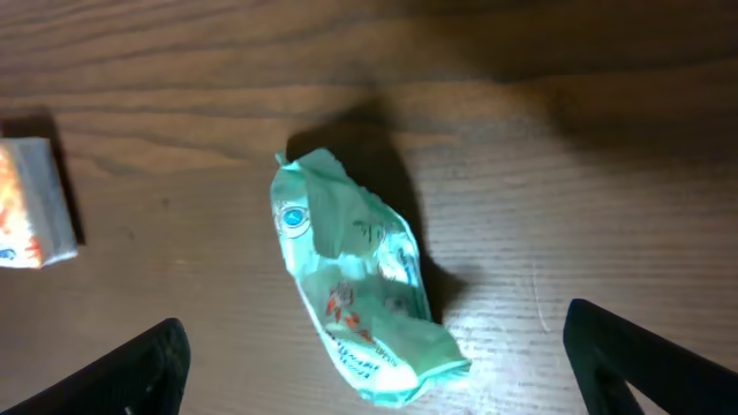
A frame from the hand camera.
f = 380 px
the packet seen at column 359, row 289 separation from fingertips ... 5 centimetres.
